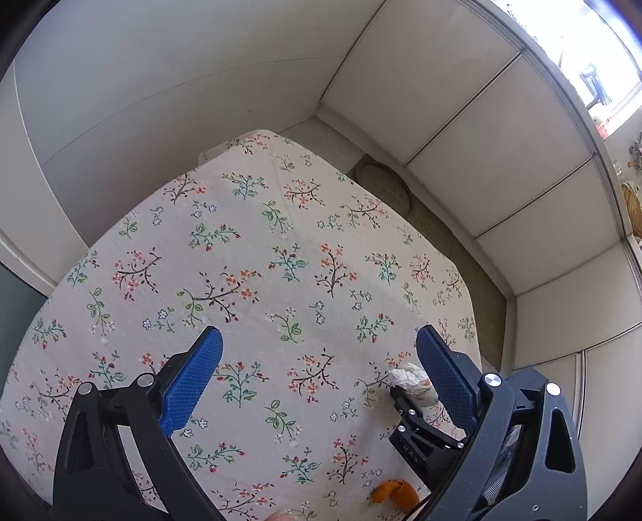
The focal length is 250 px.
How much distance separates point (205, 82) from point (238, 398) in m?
0.46

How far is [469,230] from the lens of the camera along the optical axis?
84.1 cm

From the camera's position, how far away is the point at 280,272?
25.0 centimetres

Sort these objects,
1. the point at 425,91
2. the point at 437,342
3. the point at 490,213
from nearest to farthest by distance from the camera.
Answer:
the point at 437,342 → the point at 425,91 → the point at 490,213

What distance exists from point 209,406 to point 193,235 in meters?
0.17

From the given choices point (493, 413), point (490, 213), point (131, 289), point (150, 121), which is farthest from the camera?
point (490, 213)

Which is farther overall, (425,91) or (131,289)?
(425,91)

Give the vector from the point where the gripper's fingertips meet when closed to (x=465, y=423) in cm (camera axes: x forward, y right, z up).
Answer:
(-7.2, 4.8, -1.8)

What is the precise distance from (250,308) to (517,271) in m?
1.09

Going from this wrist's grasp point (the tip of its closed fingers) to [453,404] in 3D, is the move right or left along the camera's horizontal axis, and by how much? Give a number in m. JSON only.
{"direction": "right", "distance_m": 0.048}

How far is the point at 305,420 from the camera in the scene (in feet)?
0.67

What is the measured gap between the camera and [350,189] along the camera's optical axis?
33.7 cm

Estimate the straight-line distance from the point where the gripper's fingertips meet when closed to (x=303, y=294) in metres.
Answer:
0.12

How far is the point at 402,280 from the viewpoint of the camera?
0.32 m

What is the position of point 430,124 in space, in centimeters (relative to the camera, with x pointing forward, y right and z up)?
(64.8, 35.2, 44.3)

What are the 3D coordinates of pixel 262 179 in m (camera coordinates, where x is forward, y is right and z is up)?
(0.293, -0.074, 0.104)

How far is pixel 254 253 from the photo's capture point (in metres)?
0.25

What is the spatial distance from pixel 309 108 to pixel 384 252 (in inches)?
28.24

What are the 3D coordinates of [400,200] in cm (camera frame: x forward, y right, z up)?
(85.2, 29.1, 22.5)

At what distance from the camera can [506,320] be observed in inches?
35.42

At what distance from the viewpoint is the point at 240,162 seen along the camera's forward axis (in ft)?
0.95

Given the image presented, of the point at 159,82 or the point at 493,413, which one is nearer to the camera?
the point at 493,413

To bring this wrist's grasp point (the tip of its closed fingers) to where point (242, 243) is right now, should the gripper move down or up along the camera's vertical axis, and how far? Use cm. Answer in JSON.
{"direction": "up", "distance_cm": 5.5}

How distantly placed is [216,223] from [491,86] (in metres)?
0.79

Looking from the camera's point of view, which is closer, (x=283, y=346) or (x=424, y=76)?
(x=283, y=346)

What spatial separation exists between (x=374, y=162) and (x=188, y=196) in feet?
2.55

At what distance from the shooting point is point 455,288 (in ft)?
1.23
